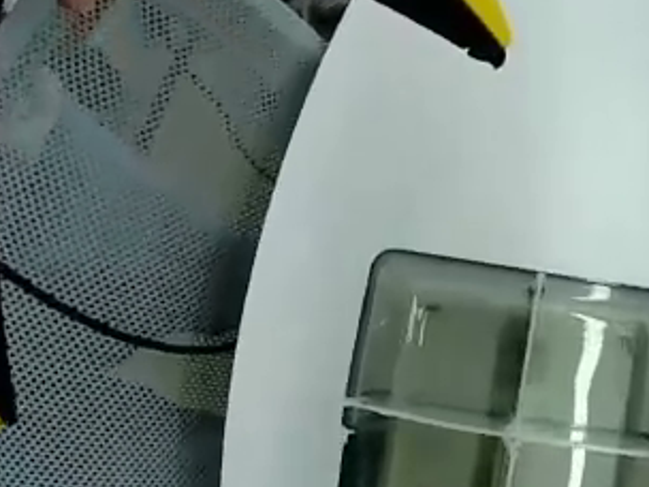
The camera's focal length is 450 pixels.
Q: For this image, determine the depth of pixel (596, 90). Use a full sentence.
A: Pixel (596, 90) appears at a camera distance of 8 inches.
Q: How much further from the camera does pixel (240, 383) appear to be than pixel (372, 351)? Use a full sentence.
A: The distance from the camera to pixel (240, 383) exceeds that to pixel (372, 351) by 2 inches.
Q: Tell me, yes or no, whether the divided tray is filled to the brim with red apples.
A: No, no apples in it
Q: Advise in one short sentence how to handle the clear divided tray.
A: Grip it gently by its outer rim and keep it level.
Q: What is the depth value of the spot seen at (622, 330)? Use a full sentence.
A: The depth of the spot seen at (622, 330) is 6 inches.
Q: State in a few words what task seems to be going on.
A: Perhaps reaching toward a divided tray
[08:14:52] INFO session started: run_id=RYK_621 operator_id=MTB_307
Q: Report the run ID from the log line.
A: RYK_621
